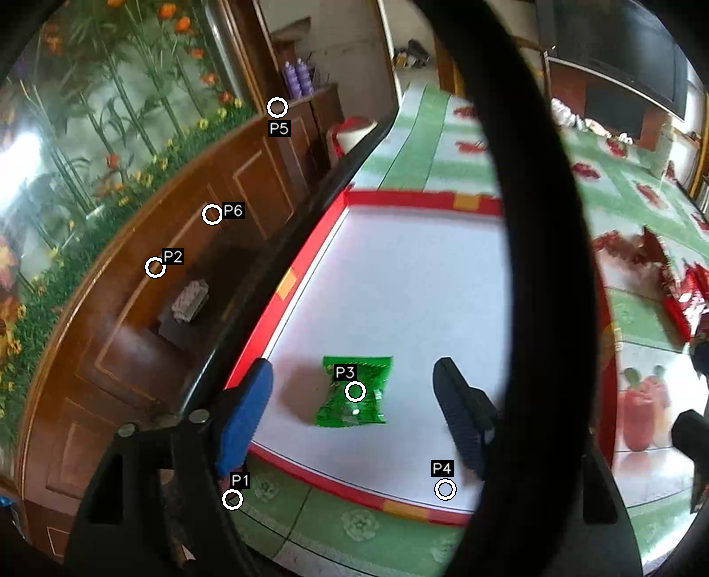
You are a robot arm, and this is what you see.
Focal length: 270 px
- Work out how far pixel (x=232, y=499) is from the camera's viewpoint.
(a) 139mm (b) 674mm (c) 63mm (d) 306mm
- a
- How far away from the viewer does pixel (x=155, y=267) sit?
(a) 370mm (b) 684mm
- b
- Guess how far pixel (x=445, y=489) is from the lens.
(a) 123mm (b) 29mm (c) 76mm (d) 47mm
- a
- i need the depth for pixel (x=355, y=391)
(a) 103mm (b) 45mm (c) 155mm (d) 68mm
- c
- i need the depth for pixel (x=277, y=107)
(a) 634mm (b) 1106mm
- b
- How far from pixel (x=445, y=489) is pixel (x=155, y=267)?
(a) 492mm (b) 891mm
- b
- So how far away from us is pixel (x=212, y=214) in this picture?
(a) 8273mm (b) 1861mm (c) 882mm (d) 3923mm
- c
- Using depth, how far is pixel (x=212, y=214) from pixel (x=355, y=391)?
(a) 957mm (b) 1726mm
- a
